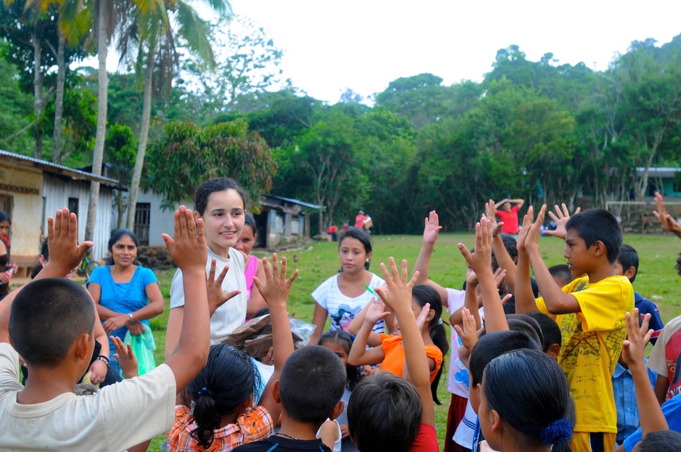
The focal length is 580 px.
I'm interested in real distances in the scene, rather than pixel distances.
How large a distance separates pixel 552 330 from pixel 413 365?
2.92 ft

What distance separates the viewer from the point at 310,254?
74.5 ft

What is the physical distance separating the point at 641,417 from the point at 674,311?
7.82 meters

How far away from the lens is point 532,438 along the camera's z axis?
1.91 meters

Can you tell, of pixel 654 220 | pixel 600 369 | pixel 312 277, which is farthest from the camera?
pixel 654 220

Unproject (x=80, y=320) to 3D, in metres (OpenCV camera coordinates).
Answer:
(-0.82, 0.30, 1.82)

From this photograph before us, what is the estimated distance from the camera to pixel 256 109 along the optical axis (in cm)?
4625

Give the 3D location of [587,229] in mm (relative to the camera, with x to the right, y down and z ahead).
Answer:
(1302, 16, 3041)

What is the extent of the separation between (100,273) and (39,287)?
294 cm

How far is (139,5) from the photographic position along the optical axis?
1496 centimetres

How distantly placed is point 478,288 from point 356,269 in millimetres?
871

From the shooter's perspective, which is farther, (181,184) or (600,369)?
(181,184)

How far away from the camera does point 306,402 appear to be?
2.26 metres

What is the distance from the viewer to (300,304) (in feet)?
35.2

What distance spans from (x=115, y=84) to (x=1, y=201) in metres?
20.0

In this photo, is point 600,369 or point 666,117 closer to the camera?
point 600,369

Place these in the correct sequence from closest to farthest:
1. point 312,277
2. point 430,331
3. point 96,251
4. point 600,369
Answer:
point 600,369 → point 430,331 → point 312,277 → point 96,251

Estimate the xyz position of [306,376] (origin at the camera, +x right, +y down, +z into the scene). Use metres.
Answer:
(-0.14, 0.60, 2.30)

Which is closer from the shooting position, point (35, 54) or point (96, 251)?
point (96, 251)

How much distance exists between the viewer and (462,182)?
129 feet

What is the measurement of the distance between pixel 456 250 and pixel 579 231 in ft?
60.5

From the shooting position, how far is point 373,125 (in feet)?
145

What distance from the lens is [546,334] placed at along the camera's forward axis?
9.87 feet
